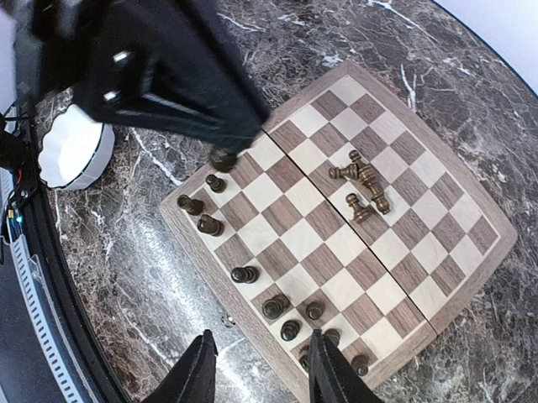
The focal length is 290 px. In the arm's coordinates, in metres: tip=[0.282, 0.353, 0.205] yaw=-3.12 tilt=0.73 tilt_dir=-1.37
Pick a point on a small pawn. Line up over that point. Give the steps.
Small pawn: pixel (217, 184)
Going straight down, the gripper lands at: (291, 305)
Gap right in the picture ≈ -0.069 m
Gap up in the picture ≈ 0.118 m
Picture right, in the arm's axes = (cos(yaw), sin(yaw)) = (cos(-3.12), sin(-3.12)) = (-1.000, -0.022)
Picture up, in the arm's axes = (-sin(yaw), cos(yaw)) = (0.022, -1.000)
Move = gap right × picture right + gap up × picture up = -0.069 × (-1.000, -0.022) + 0.118 × (0.022, -1.000) = (0.072, -0.116) m
Goal = tip + move = (0.282, 0.353) + (0.072, -0.116) = (0.354, 0.237) m
Length of the move = √(0.072² + (-0.116)²) = 0.137 m
Lined up already (within 0.02 m)? 0.137 ≥ 0.02, so no
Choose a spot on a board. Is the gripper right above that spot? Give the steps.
Board: pixel (392, 276)
Going straight down, the gripper lands at: (291, 305)
Gap right in the picture ≈ 0.096 m
Gap up in the picture ≈ 0.022 m
Picture right, in the arm's axes = (cos(yaw), sin(yaw)) = (cos(-3.12), sin(-3.12)) = (-1.000, -0.022)
Picture up, in the arm's axes = (-sin(yaw), cos(yaw)) = (0.022, -1.000)
Move = gap right × picture right + gap up × picture up = 0.096 × (-1.000, -0.022) + 0.022 × (0.022, -1.000) = (-0.096, -0.024) m
Goal = tip + move = (0.282, 0.353) + (-0.096, -0.024) = (0.186, 0.329) m
Length of the move = √((-0.096)² + (-0.024)²) = 0.099 m
Lined up (within 0.02 m)? 0.099 ≥ 0.02, so no
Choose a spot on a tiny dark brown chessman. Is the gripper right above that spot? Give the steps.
Tiny dark brown chessman: pixel (193, 206)
Going straight down, the gripper lands at: (291, 305)
Gap right in the picture ≈ -0.095 m
Gap up in the picture ≈ 0.097 m
Picture right, in the arm's axes = (cos(yaw), sin(yaw)) = (cos(-3.12), sin(-3.12)) = (-1.000, -0.022)
Picture up, in the arm's axes = (-sin(yaw), cos(yaw)) = (0.022, -1.000)
Move = gap right × picture right + gap up × picture up = -0.095 × (-1.000, -0.022) + 0.097 × (0.022, -1.000) = (0.097, -0.095) m
Goal = tip + move = (0.282, 0.353) + (0.097, -0.095) = (0.379, 0.258) m
Length of the move = √(0.097² + (-0.095)²) = 0.136 m
Lined up (within 0.02 m)? 0.136 ≥ 0.02, so no
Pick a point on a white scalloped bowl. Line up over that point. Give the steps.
White scalloped bowl: pixel (76, 155)
Going straight down, the gripper lands at: (291, 305)
Gap right in the picture ≈ -0.313 m
Gap up in the picture ≈ 0.194 m
Picture right, in the arm's axes = (cos(yaw), sin(yaw)) = (cos(-3.12), sin(-3.12)) = (-1.000, -0.022)
Picture up, in the arm's axes = (-sin(yaw), cos(yaw)) = (0.022, -1.000)
Move = gap right × picture right + gap up × picture up = -0.313 × (-1.000, -0.022) + 0.194 × (0.022, -1.000) = (0.317, -0.187) m
Goal = tip + move = (0.282, 0.353) + (0.317, -0.187) = (0.599, 0.166) m
Length of the move = √(0.317² + (-0.187)²) = 0.368 m
Lined up already (within 0.02 m)? 0.368 ≥ 0.02, so no
